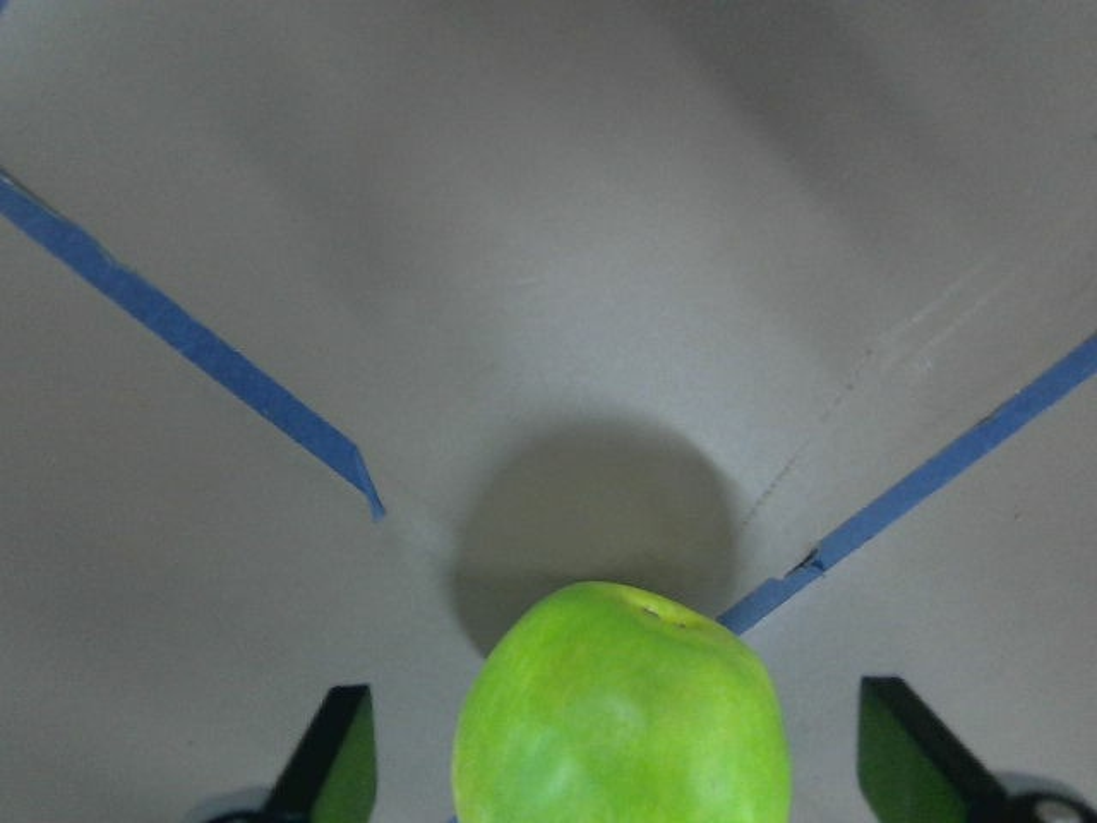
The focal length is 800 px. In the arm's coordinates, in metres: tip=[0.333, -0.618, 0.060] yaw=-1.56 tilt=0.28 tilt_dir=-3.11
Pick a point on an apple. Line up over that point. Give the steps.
Apple: pixel (621, 707)
Going straight down, the gripper lands at: (603, 631)
Offset right in the picture ≈ 0.003 m
Offset up in the picture ≈ -0.008 m
Picture right, in the arm's axes = (cos(yaw), sin(yaw)) = (cos(-1.56), sin(-1.56)) = (0.011, -1.000)
Picture up, in the arm's axes = (-sin(yaw), cos(yaw)) = (1.000, 0.011)
Move = offset right × picture right + offset up × picture up = 0.003 × (0.011, -1.000) + (-0.008) × (1.000, 0.011) = (-0.008, -0.003) m
New position = tip + move = (0.333, -0.618) + (-0.008, -0.003) = (0.325, -0.621) m
Length of the move = √((-0.008)² + (-0.003)²) = 0.009 m
Lined up to begin with (within 0.02 m)? 0.009 < 0.02, so yes
